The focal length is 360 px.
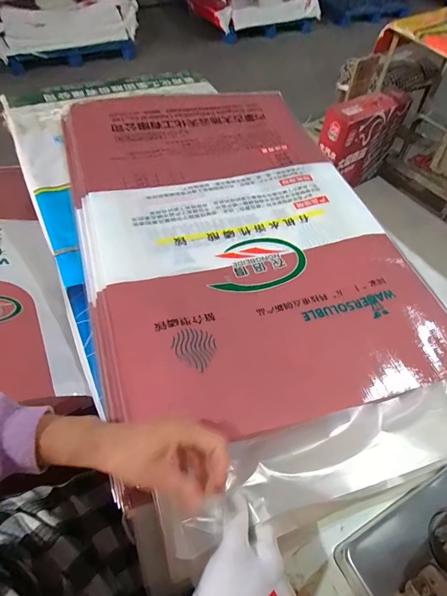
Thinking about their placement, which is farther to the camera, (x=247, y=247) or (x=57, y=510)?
(x=247, y=247)

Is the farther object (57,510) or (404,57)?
(404,57)

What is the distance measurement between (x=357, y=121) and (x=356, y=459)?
123.9 centimetres

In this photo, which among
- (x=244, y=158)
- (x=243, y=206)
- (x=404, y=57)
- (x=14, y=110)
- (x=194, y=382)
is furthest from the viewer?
(x=404, y=57)

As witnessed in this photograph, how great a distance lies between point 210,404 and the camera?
445 mm

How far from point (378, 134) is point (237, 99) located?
0.79m

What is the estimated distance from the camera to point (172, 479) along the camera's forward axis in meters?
0.32

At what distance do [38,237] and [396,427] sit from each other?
75.9 cm

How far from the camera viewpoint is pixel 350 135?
1.35 m

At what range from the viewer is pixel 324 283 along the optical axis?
0.60 m

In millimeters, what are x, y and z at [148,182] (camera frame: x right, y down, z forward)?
(-145, -224, 768)

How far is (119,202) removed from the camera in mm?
729

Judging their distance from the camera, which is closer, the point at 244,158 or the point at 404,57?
the point at 244,158

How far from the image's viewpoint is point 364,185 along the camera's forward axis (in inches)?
62.64

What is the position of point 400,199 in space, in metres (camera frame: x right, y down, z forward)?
(0.727, -0.392, 1.461)

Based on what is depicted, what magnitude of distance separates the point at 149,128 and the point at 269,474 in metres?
0.81

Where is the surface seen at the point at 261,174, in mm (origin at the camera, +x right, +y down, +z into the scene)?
(85, -252, 788)

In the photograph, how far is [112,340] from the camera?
0.53 metres

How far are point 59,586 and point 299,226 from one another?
0.65 m

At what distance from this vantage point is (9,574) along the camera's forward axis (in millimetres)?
341

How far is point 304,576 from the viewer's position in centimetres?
36.5

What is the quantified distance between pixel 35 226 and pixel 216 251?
435mm

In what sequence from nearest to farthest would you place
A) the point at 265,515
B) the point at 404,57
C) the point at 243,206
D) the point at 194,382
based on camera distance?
the point at 265,515 < the point at 194,382 < the point at 243,206 < the point at 404,57
